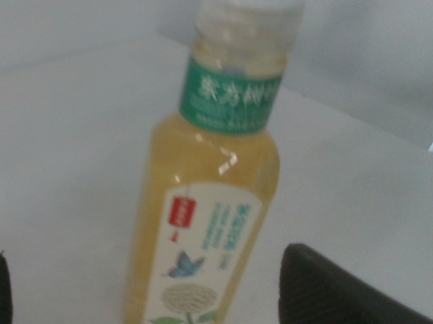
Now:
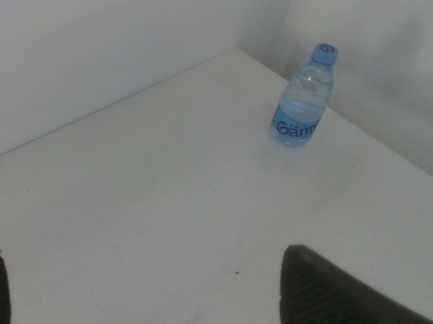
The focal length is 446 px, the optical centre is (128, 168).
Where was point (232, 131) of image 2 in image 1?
[155, 103]
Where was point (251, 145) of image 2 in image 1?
hidden
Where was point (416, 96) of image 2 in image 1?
[379, 67]
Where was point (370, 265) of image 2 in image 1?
[373, 255]
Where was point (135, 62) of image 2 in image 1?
[16, 5]
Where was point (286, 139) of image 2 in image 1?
hidden
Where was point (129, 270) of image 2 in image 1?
out of view
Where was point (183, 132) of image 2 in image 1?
[88, 104]
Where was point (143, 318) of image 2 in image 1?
out of view
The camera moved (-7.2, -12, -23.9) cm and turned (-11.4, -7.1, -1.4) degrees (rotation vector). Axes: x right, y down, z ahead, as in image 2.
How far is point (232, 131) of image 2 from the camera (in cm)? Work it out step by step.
Match in image 1: (155, 103)
Lens distortion: small
Corrected for the turn = (155, 103) rotated by (11.4, 7.1, 1.4) degrees = (217, 8)
Disparity in y = 8 - 131 = -123 px
Pixels from centre = 8 - 168 = -160 px
Depth = (focal length × move down - pixels from centre × move ahead) / disparity = (446 × (-12) - (-160) × (-23.9)) / (-123) = (-5352 - 3824) / (-123) = -9176 / (-123) = 74.6 cm
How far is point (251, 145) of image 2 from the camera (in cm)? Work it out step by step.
Match in image 1: hidden, so can't triangulate
Estimated depth ≈ 72.3 cm
